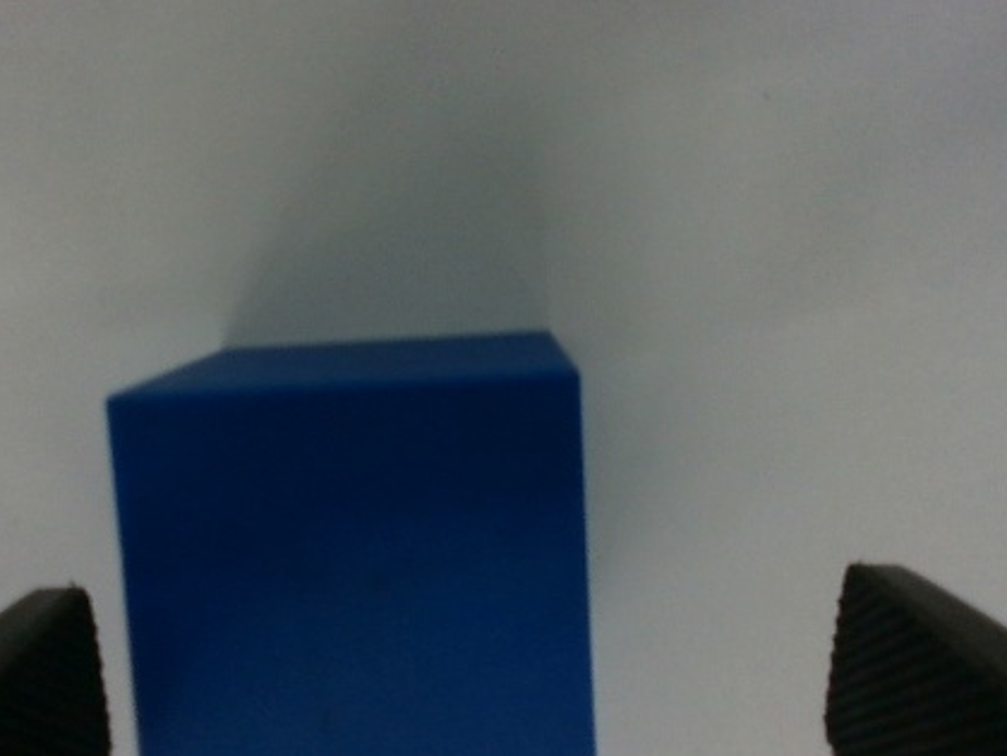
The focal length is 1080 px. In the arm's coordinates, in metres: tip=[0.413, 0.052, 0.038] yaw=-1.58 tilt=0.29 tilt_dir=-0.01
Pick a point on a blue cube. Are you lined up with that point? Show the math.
Blue cube: at (351, 582)
Where the gripper would land: (478, 687)
Error right in the image ≈ -0.014 m
Error up in the image ≈ 0.013 m
Image right, in the arm's axes = (cos(yaw), sin(yaw)) = (cos(-1.58), sin(-1.58)) = (-0.009, -1.000)
Image up, in the arm's axes = (-sin(yaw), cos(yaw)) = (1.000, -0.009)
Move = error right * image right + error up * image up = -0.014 * (-0.009, -1.000) + 0.013 * (1.000, -0.009) = (0.013, 0.014) m
Target = tip + move = (0.413, 0.052) + (0.013, 0.014) = (0.426, 0.066) m
Distance to move = sqrt(0.013^2 + 0.014^2) = 0.019 m
Lined up (within 0.02 m)? 0.019 < 0.02, so yes
